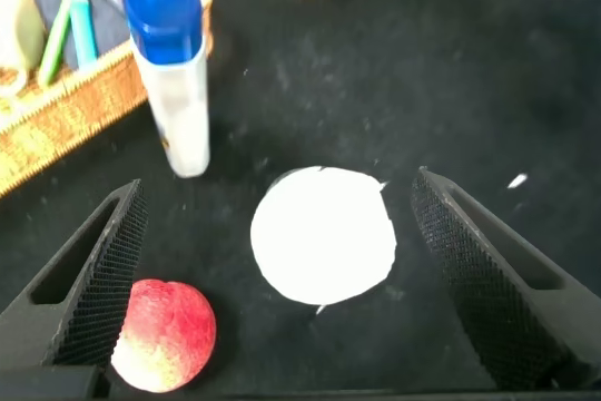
For a robot that picked up the dish at 324,233, which way would it carry it to reach the peach, left or right in the frame?
left

Given a 20 cm finger opening, is the dish at 324,233 narrow enough? Return a boolean.
True

If the dish at 324,233 were slid to the peach, which way would it move in the image, down or up?
down

